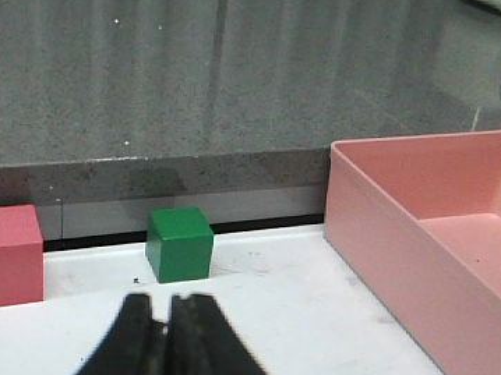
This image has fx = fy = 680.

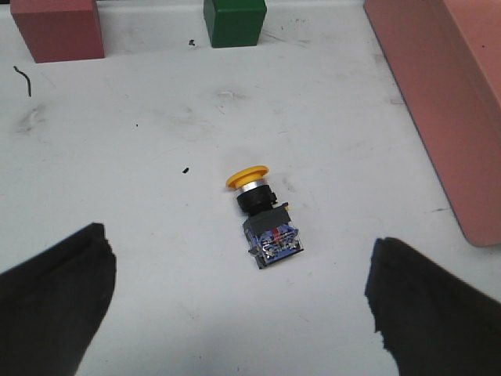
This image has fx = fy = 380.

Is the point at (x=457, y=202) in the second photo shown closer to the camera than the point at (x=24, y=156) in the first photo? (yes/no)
yes
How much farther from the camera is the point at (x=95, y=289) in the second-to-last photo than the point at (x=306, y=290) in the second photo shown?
0.280 m
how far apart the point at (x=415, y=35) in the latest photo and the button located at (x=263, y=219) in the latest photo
0.231 m
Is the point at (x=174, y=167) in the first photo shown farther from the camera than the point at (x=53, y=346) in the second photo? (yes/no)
yes
